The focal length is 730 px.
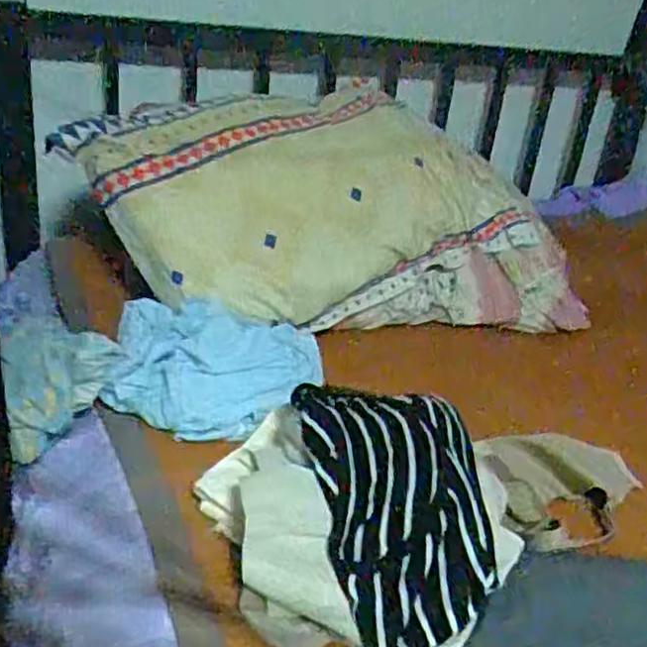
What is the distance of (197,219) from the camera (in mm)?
956

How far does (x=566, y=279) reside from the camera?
1234 mm

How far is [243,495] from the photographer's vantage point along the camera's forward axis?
26.24 inches

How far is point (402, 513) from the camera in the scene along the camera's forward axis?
25.33 inches

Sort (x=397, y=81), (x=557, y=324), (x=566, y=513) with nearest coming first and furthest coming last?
(x=566, y=513) < (x=557, y=324) < (x=397, y=81)

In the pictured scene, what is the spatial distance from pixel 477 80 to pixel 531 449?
0.871 metres

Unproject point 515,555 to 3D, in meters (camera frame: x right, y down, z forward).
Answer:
(0.181, 0.218, 0.691)

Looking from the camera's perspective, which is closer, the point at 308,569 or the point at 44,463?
the point at 308,569

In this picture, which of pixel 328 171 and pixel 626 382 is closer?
pixel 328 171

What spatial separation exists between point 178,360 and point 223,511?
0.213 m

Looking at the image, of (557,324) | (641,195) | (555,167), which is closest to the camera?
(557,324)

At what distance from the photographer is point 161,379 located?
843mm

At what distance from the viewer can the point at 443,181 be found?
3.667 feet

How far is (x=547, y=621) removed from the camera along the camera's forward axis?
63.9 cm

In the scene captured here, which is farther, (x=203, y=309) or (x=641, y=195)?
(x=641, y=195)

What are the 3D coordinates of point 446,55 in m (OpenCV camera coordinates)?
(0.226, -0.493, 1.333)

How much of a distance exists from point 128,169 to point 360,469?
1.703 feet

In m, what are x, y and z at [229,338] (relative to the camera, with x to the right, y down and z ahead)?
(-0.113, 0.018, 0.870)

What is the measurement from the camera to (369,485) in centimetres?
65.6

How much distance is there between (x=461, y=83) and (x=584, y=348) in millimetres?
605

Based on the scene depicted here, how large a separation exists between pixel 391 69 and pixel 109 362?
2.513 ft

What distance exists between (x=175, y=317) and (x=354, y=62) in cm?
60.5

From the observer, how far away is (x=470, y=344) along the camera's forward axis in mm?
1153
